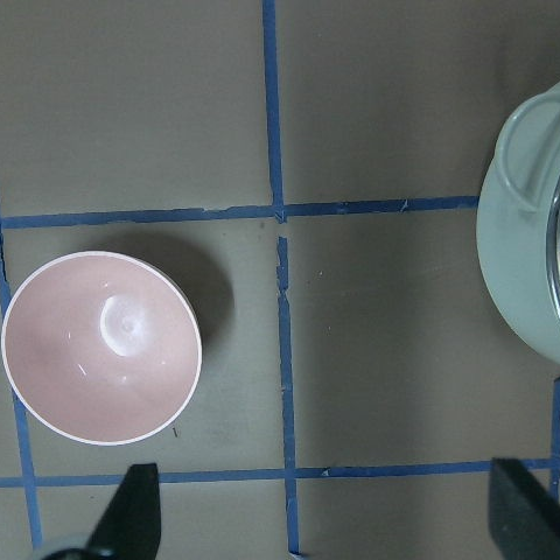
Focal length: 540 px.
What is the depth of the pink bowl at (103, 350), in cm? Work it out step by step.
Physical size ≈ 14.6 cm
Edges: (101, 252), (101, 443)
Apparent size = 443 - 252 = 191 px
Distance from the camera = focal length * physical size / apparent size = 540 * 14.6 / 191 = 41.3 cm
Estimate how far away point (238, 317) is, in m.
0.47
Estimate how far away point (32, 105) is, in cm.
43.5
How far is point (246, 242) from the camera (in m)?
0.45
